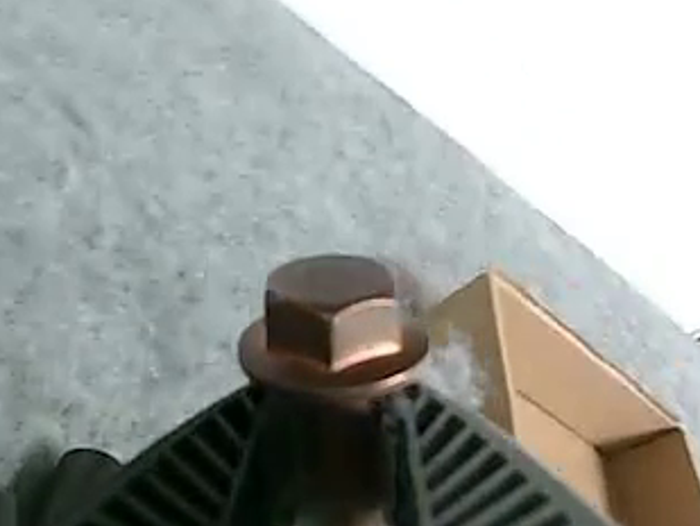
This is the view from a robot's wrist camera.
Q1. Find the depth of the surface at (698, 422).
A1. I'd estimate 66.6 centimetres.

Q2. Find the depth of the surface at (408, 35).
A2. I'd estimate 53.3 centimetres.

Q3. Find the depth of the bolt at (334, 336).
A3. I'd estimate 11.3 centimetres.

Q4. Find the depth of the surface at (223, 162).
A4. I'd estimate 38.1 centimetres.

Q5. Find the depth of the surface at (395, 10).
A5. I'd estimate 52.1 centimetres.

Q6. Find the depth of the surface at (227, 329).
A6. I'd estimate 32.8 centimetres.

